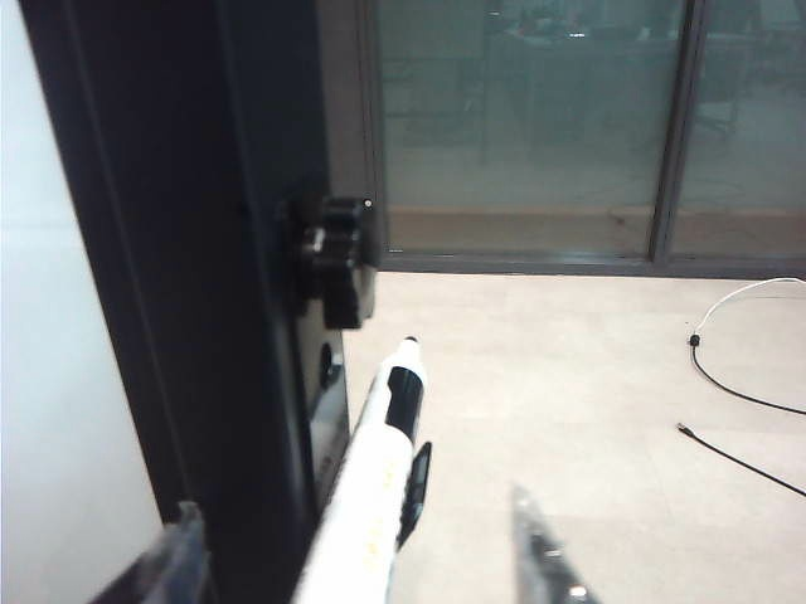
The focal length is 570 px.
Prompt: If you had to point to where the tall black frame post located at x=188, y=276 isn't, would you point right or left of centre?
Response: Right.

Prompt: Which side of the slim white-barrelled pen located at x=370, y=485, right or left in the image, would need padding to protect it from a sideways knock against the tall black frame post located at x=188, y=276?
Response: Left.

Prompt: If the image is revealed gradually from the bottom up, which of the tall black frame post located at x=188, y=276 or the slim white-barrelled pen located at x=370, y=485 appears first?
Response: The slim white-barrelled pen.

